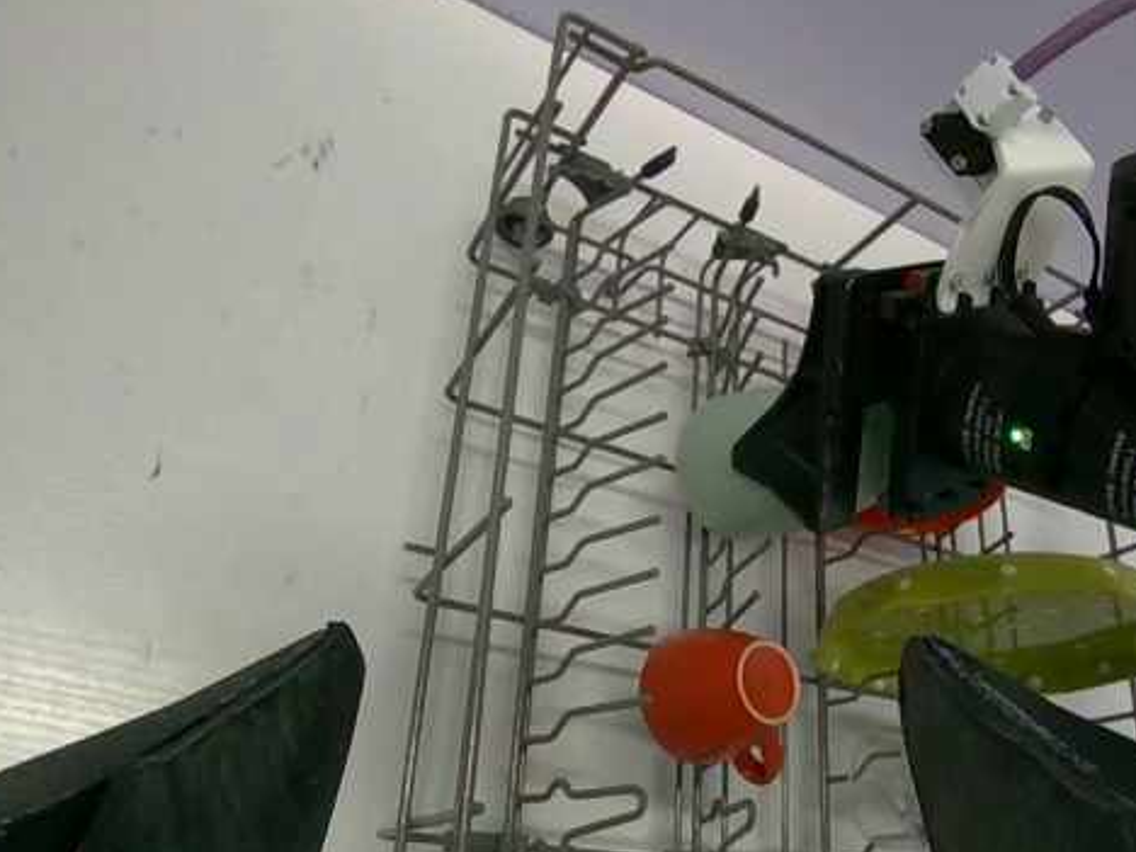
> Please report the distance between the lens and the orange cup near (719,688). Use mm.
I'd estimate 421mm.
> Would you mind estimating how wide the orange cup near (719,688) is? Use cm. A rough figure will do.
About 7cm, judging by the image.
